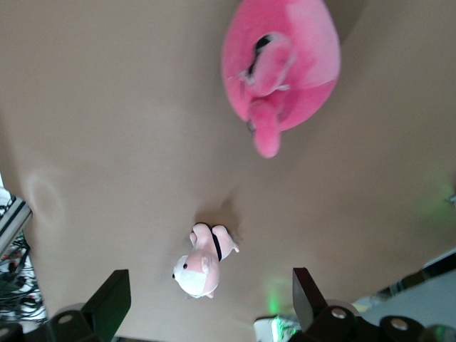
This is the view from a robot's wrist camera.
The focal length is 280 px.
Figure out the distance from the fingertips to the pink toy at <281, 58>.

19.1 centimetres

